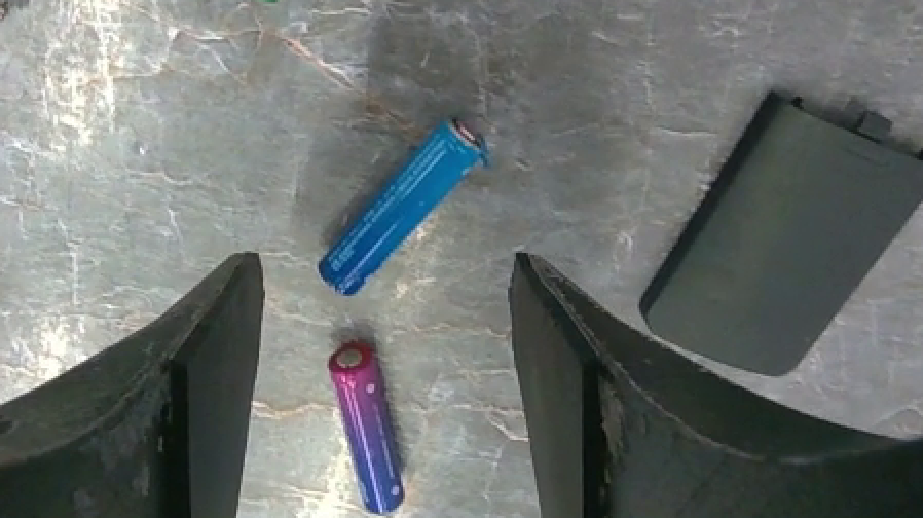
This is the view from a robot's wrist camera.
Input: what is distance between the black battery cover at pixel x=788, y=235 and the purple battery at pixel x=364, y=428
Roughly is fine. Reply in plain English.
Output: Roughly 10 centimeters.
Input: width of the purple battery? Roughly is fine. Reply in plain English.
Output: It measures about 1 centimeter.
